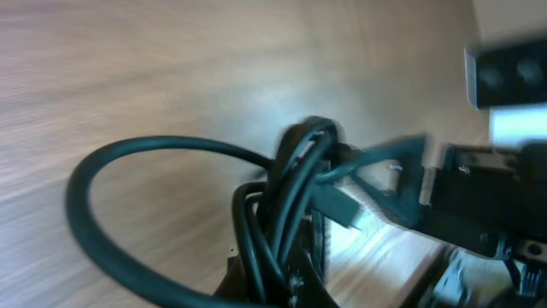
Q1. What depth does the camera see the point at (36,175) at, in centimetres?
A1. 18.3

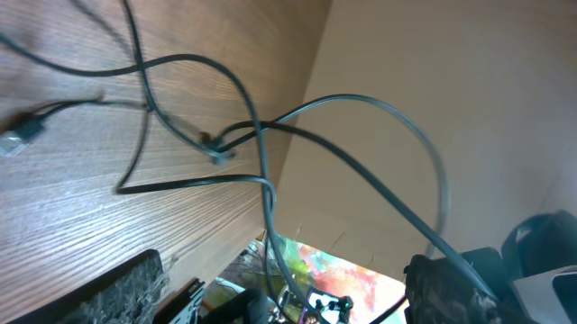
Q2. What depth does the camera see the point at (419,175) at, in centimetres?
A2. 76.2

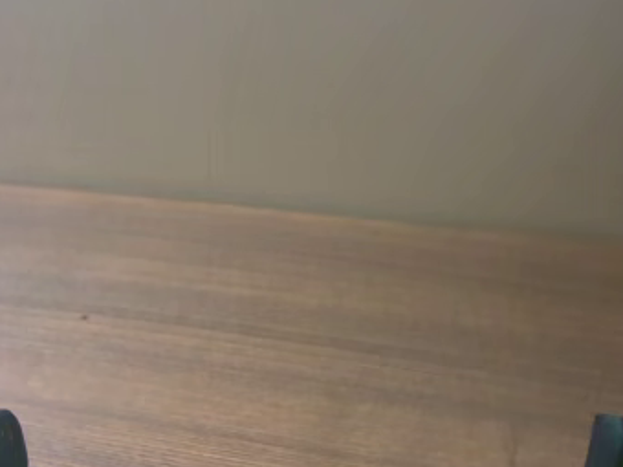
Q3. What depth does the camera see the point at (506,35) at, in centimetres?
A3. 54.6

